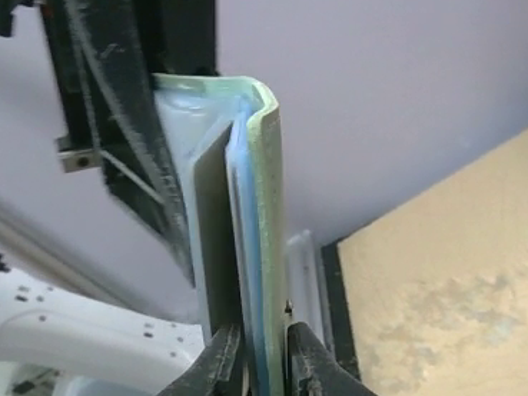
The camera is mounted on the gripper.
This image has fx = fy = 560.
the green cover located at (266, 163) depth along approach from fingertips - 1.7cm.
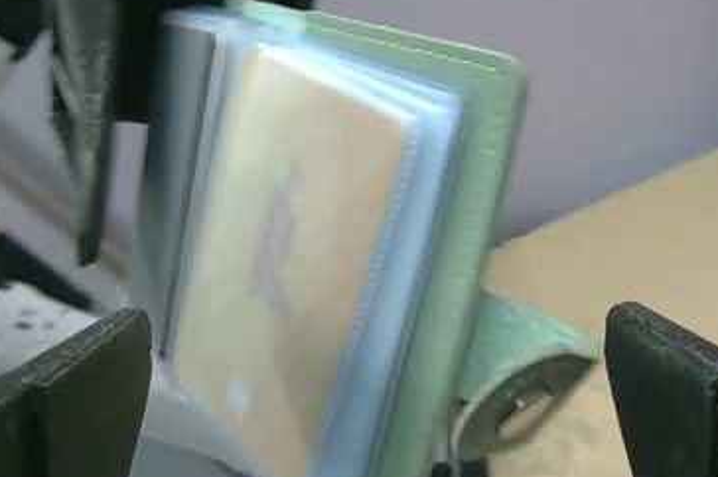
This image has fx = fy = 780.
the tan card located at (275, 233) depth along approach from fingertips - 2.4cm.
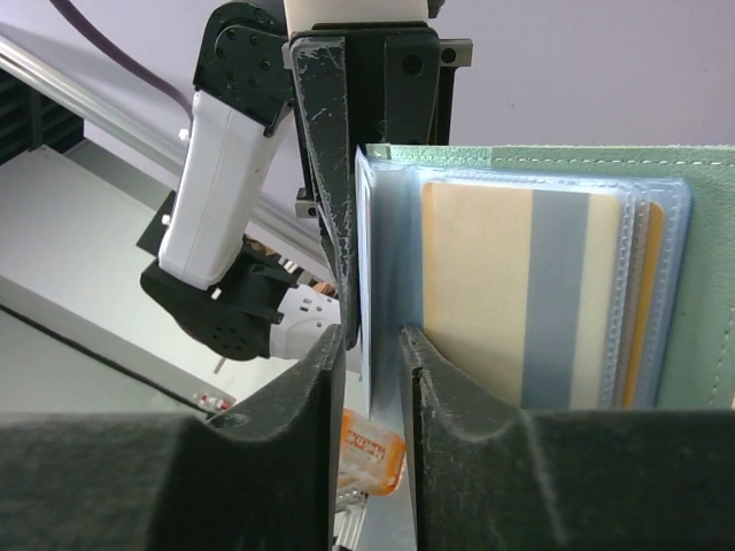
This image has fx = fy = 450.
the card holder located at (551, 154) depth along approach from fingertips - 1.8cm.
